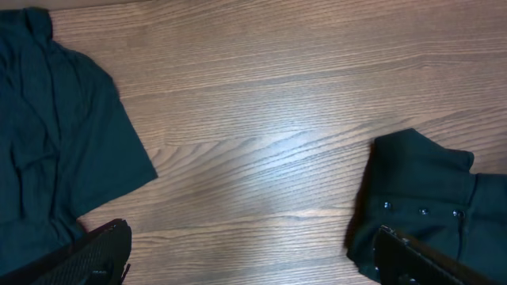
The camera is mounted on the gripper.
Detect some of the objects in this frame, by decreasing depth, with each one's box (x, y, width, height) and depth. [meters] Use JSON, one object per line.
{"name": "dark green cloth", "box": [0, 9, 157, 266], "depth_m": 0.386}
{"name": "dark green cloth", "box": [348, 129, 159, 154], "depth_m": 0.340}

